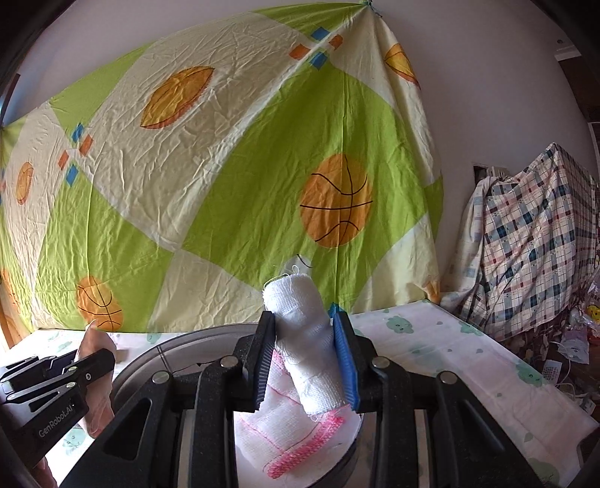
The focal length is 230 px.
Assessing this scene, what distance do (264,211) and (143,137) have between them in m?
0.279

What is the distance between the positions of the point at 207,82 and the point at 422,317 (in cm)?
59.5

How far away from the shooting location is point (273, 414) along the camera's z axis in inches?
6.77

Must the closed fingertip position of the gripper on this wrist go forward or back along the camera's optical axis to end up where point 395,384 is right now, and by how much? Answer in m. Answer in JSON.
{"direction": "back", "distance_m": 0.067}

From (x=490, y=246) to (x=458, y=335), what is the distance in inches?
9.56

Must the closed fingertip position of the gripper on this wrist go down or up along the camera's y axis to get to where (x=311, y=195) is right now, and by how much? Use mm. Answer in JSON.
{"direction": "up", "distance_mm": 146}

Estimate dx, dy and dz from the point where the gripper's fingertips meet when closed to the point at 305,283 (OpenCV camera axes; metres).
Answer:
(0.000, -0.022, 0.001)

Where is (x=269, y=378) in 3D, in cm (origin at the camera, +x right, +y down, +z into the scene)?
(-3.1, 11.4, 19.6)

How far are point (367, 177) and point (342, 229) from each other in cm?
10.7

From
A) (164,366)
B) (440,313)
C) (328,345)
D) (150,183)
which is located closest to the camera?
(328,345)

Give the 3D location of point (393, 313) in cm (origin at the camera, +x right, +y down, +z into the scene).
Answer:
(17.8, 10.8, 42.0)

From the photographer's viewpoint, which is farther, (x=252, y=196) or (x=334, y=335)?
(x=252, y=196)

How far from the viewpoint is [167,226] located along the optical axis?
13.85 inches

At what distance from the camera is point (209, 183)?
346 millimetres

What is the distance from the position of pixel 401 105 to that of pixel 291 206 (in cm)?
30.9

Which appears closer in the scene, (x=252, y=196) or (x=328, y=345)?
(x=328, y=345)

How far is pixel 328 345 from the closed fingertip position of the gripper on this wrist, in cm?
2.3

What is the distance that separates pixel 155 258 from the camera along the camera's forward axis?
1.192ft

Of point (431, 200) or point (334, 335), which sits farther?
point (431, 200)

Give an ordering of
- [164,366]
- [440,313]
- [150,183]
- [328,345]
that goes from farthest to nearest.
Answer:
1. [440,313]
2. [150,183]
3. [164,366]
4. [328,345]

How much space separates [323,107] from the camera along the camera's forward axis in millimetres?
360

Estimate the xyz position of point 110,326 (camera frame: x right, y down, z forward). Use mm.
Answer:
(-453, 160, 386)

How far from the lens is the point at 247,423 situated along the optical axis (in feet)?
0.561

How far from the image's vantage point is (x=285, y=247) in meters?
0.407

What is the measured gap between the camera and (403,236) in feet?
1.313

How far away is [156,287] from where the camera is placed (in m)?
0.385

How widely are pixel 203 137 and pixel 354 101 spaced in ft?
0.927
